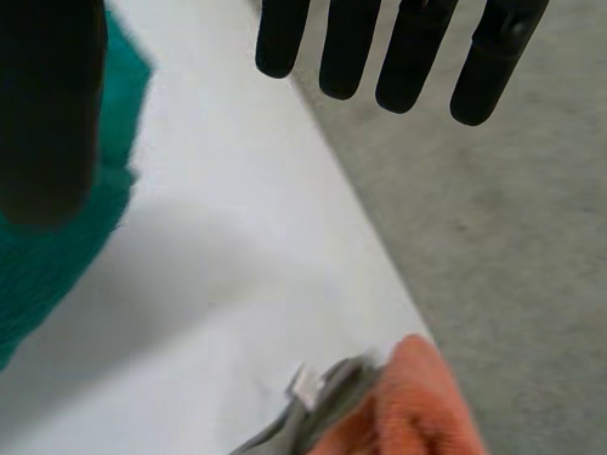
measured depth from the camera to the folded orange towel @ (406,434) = 23.7 centimetres
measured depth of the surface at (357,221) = 65.3 centimetres
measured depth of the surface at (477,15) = 58.8 centimetres
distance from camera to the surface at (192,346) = 30.6 centimetres
